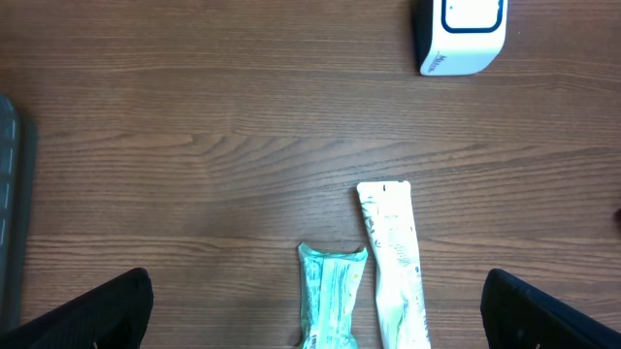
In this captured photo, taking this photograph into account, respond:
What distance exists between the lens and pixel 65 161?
370 millimetres

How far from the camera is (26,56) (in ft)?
1.270

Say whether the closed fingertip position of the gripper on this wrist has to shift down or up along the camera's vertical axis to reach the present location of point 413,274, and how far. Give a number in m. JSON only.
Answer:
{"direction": "down", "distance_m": 0.071}

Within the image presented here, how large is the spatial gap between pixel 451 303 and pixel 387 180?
164 mm

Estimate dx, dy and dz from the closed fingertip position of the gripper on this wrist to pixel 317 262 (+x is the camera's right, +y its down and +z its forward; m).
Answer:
(0.006, 0.061, 0.249)

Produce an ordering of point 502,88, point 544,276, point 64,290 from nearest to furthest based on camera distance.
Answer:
point 64,290
point 544,276
point 502,88

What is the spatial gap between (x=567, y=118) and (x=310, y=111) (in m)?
0.347

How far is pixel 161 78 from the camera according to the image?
393 mm

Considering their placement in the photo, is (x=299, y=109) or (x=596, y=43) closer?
(x=299, y=109)

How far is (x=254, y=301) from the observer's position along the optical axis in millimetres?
358

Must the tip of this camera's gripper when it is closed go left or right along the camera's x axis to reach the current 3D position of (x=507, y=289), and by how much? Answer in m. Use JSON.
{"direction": "right", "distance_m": 0.050}

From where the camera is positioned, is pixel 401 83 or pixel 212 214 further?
pixel 401 83

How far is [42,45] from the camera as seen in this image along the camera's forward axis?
391mm

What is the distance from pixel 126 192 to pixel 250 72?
209mm

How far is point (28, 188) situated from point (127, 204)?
0.114m

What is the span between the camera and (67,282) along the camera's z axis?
349 millimetres

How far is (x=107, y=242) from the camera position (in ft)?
1.176

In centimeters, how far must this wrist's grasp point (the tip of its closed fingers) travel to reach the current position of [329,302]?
26.0

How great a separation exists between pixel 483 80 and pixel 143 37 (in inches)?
17.76

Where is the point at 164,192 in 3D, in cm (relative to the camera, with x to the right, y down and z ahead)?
(-17.6, 2.0, 37.2)

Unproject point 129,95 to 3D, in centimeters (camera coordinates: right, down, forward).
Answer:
(-22.7, -10.0, 38.7)

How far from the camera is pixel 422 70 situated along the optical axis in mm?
405

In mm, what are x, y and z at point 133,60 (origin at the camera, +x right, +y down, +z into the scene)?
(-227, -146, 395)

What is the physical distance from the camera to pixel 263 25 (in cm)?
41.4

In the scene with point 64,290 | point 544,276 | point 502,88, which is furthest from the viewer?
point 502,88

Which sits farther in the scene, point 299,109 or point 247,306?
point 299,109

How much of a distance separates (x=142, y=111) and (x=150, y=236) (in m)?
0.153
